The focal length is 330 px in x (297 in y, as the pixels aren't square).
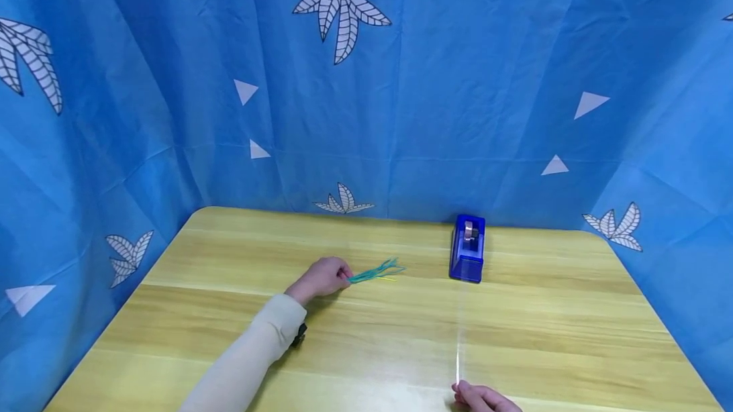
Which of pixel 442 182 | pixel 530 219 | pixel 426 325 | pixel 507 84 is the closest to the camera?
pixel 507 84

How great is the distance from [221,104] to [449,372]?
0.682 meters

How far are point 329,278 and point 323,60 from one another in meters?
0.417

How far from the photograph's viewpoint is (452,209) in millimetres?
767

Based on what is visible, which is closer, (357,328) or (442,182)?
(357,328)

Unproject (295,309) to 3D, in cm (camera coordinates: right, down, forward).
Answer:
(-11.1, 17.7, 50.9)

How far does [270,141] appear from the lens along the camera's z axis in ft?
2.187

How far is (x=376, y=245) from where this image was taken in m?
0.756

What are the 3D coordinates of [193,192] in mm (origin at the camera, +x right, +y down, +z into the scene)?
(-439, -39, 804)

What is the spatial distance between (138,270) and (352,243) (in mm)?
464

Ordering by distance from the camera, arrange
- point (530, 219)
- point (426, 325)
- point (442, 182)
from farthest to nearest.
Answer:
point (530, 219) > point (442, 182) > point (426, 325)

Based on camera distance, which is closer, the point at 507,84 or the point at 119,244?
the point at 507,84

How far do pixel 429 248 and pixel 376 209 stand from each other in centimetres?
15.6

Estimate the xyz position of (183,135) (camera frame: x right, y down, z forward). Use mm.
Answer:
(-398, -170, 682)

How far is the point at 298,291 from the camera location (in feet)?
1.776

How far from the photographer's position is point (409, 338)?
596mm

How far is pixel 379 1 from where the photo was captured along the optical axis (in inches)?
18.37

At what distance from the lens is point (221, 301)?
64.7 cm

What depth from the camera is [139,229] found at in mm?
670

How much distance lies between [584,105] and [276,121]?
1.840 ft

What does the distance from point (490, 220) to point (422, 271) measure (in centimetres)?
23.1

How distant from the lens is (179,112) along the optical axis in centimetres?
64.7

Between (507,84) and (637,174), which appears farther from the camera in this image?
(637,174)
